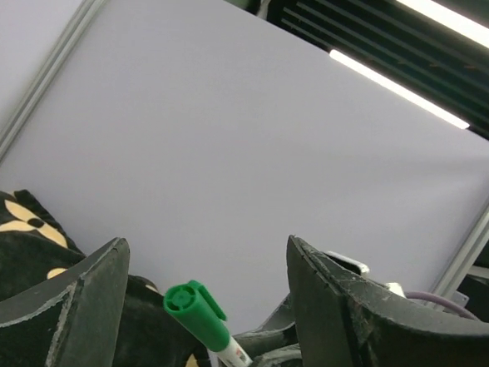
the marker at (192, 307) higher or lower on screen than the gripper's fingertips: Lower.
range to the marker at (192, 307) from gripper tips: 3.4cm.
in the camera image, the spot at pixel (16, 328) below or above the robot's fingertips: Below.
